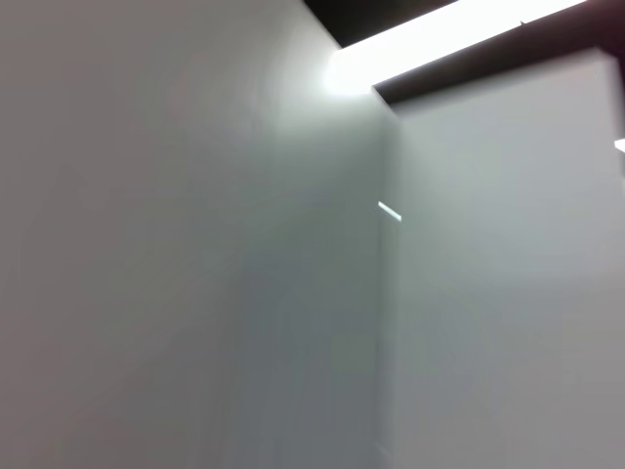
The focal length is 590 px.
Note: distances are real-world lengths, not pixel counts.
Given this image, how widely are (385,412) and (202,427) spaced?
466mm

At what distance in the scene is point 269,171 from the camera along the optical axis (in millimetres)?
815

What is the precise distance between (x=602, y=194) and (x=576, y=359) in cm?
26.4

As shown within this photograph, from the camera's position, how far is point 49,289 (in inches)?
19.45

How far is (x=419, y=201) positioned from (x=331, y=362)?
1.319 ft

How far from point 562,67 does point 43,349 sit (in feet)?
3.21

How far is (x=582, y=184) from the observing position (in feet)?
3.18

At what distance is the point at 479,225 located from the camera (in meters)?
1.04

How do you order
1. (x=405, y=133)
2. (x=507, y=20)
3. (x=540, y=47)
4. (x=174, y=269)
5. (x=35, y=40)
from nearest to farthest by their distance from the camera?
(x=35, y=40) < (x=174, y=269) < (x=405, y=133) < (x=507, y=20) < (x=540, y=47)

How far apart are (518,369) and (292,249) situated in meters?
0.40

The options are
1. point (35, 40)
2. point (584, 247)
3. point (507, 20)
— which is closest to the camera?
point (35, 40)

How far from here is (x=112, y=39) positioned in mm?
599

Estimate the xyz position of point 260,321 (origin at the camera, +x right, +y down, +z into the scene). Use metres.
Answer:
(-0.057, 0.106, 0.740)

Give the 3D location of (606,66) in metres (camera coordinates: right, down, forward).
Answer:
(0.513, -0.291, 1.026)

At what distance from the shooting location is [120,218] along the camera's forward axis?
571 millimetres

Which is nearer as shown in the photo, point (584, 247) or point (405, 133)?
point (584, 247)

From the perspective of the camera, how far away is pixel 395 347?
1.05 m

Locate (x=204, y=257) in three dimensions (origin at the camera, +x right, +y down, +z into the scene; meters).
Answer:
(-0.114, 0.023, 0.667)

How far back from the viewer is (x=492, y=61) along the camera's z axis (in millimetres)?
2395

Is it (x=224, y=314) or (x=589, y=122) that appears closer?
(x=224, y=314)

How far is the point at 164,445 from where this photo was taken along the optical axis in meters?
0.57

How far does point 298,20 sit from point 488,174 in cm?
42.9

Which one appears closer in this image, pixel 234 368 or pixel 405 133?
pixel 234 368
